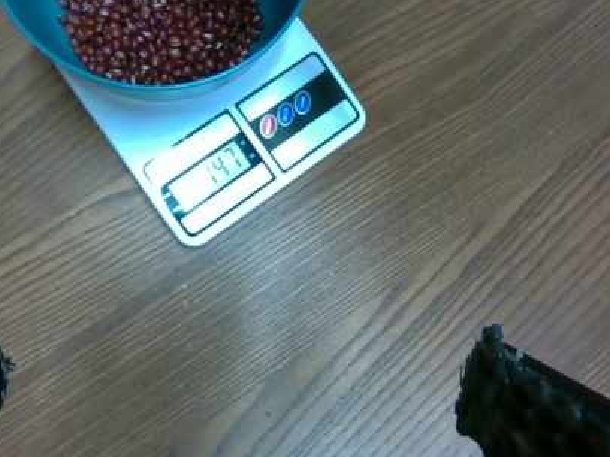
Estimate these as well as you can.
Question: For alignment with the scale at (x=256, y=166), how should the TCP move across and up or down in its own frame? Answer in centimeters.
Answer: Move the gripper 1.0 centimeters right and 5.4 centimeters down.

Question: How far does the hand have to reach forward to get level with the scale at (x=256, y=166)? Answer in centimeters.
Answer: 22.1 centimeters along the approach axis.

